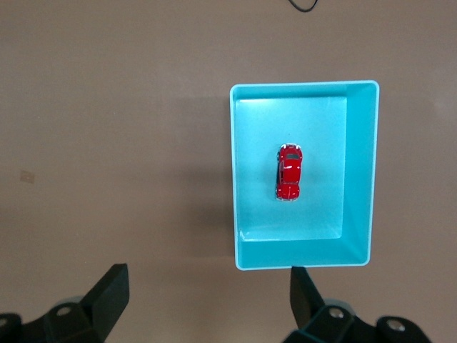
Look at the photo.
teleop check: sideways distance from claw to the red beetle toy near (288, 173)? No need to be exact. Right by 12 centimeters.
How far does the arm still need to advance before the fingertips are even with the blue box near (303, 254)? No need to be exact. 35 centimeters.
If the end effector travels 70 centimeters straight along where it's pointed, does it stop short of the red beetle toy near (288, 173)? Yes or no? No.
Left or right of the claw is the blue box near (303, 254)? Right.
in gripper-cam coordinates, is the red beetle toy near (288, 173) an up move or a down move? Up.
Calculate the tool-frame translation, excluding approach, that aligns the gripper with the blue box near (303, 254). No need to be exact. Right by 15 centimeters, down by 14 centimeters.
